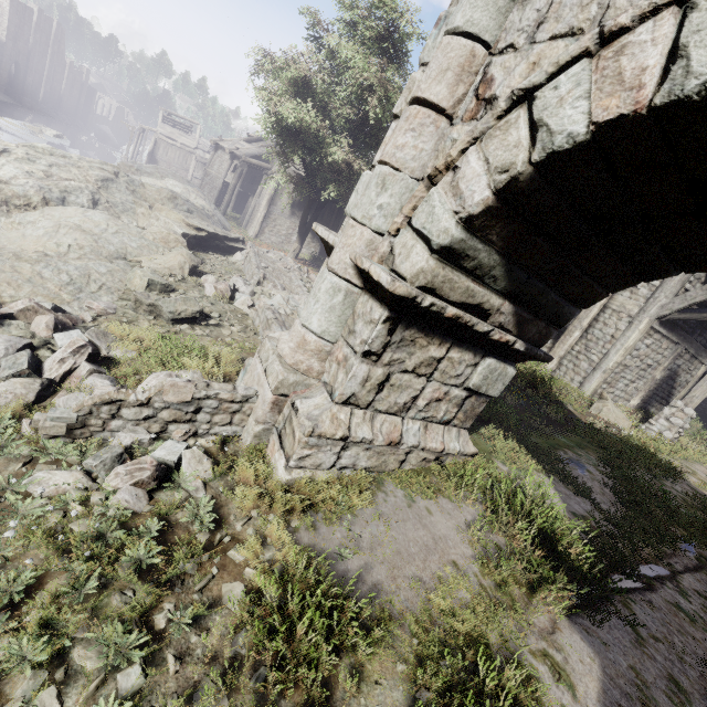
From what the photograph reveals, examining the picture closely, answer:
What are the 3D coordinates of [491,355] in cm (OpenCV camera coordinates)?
(183, 2, 469)

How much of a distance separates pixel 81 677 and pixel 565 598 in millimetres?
4186

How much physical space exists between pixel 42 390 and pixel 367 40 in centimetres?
1867

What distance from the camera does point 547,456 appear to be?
20.5ft

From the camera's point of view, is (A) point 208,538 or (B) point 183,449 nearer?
(A) point 208,538

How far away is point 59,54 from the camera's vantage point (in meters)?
58.2

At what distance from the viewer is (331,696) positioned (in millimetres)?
2453

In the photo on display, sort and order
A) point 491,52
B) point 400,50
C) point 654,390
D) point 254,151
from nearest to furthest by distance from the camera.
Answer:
1. point 491,52
2. point 654,390
3. point 400,50
4. point 254,151

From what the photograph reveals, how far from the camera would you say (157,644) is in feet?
8.04

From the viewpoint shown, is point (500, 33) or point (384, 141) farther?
point (384, 141)

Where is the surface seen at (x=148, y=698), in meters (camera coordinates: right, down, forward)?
(-1.27, 2.15, 2.20)

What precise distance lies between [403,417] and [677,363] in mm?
14209

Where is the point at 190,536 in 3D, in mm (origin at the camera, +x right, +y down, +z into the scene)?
(-1492, 1674, 3236)

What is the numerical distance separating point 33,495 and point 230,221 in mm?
29373

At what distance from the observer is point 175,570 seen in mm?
2803

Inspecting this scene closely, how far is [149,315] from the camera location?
7.04 meters

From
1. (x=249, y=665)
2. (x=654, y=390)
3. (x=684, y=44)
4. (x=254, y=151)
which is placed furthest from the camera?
(x=254, y=151)

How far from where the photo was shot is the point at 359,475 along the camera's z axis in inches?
175

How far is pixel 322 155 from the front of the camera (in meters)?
15.7

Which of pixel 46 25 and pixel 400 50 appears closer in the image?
pixel 400 50

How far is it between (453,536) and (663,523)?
4.11 m

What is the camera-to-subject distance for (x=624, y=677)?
10.2ft

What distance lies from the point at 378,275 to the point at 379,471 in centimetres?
264
